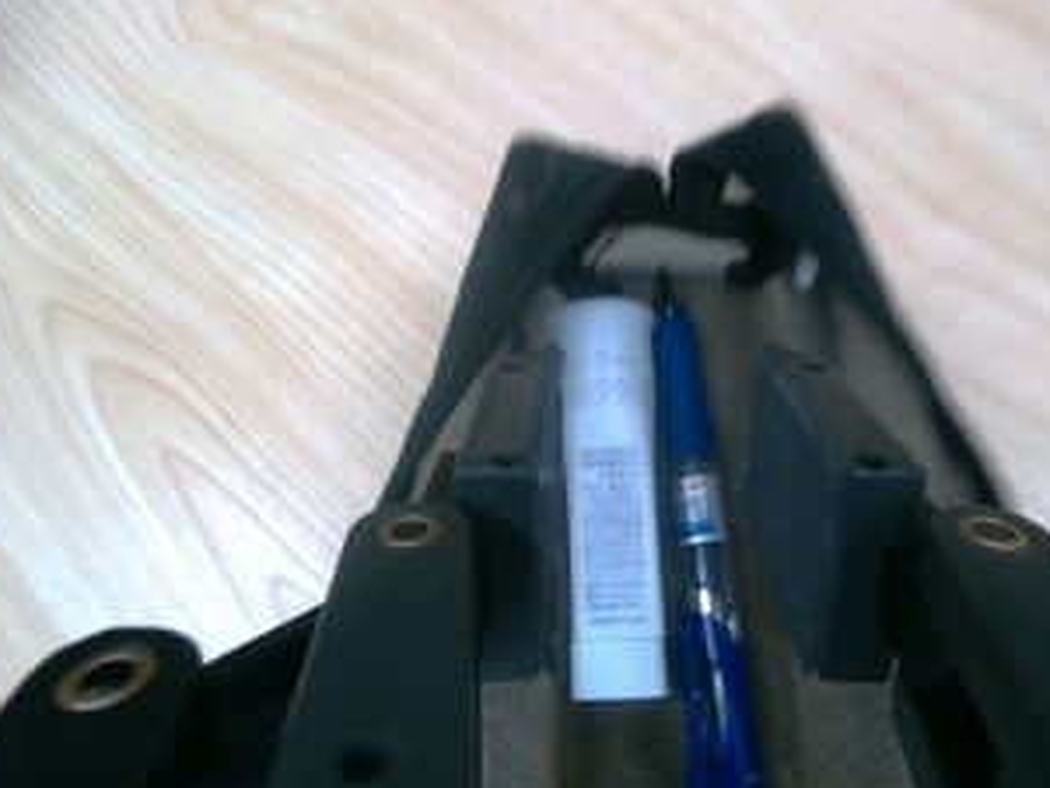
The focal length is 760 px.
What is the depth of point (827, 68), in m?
0.235
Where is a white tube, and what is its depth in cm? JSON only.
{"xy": [610, 499], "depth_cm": 17.0}
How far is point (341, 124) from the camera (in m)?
0.244
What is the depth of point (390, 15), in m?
0.260
